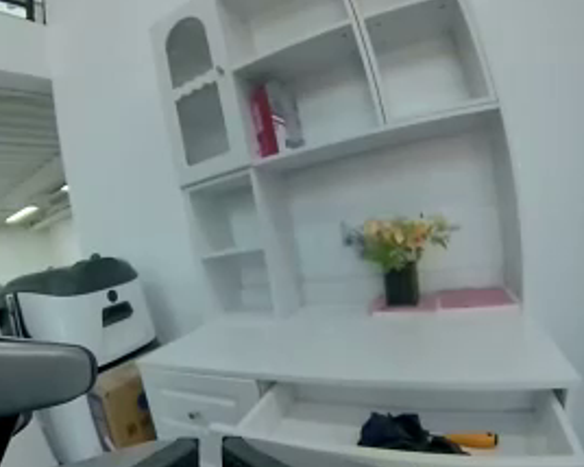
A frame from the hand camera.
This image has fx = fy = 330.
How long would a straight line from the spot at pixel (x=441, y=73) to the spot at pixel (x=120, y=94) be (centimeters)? Approx. 144 centimetres
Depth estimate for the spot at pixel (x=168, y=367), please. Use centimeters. Approx. 77 centimetres
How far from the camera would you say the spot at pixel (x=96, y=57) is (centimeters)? Approx. 154 centimetres
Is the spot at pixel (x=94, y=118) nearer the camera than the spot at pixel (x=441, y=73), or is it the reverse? The spot at pixel (x=441, y=73)
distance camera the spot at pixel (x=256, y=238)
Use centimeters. Approx. 130 centimetres
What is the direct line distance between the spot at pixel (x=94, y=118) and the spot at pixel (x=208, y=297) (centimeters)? Approx. 126 centimetres
